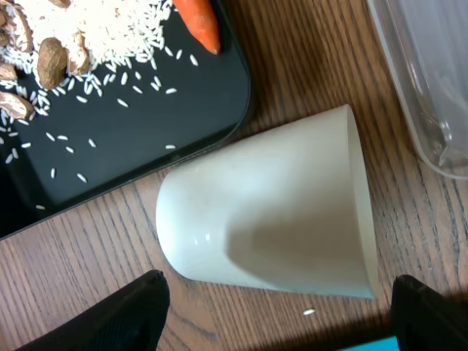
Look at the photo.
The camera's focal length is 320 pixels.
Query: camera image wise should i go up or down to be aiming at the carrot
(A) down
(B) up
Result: B
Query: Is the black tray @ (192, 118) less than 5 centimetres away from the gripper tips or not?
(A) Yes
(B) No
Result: B
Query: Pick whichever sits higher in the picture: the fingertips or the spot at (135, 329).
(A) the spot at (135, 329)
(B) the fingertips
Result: B
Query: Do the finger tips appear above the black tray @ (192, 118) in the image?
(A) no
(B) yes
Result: A
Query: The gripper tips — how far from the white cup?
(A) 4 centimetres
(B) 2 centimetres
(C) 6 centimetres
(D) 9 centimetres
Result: B
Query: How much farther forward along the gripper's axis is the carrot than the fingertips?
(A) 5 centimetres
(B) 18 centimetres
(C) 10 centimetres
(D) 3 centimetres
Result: C
